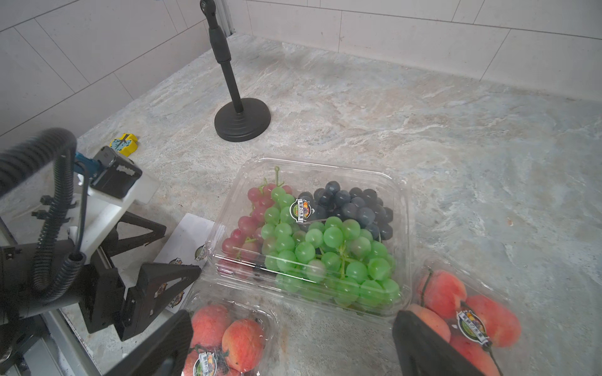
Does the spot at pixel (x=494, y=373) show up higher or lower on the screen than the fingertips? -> Lower.
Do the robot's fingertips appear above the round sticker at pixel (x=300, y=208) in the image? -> Nope.
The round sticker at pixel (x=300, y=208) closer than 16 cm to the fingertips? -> Yep.
